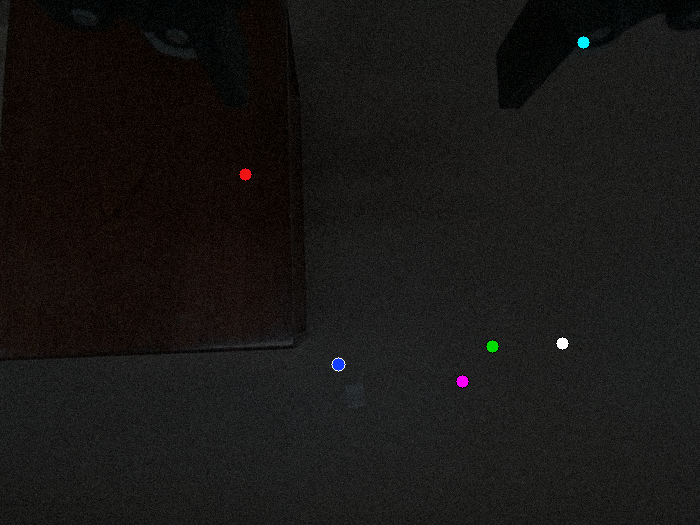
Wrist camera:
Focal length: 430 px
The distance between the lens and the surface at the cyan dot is 0.108 metres.
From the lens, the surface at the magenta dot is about 0.552 metres away.
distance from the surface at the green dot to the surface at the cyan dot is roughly 0.502 metres
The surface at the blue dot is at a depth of 0.552 metres.
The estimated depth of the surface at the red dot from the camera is 0.371 metres.
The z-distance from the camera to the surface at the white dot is 0.562 metres.
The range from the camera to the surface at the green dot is 0.560 metres.
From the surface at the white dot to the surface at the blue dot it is 0.300 metres.
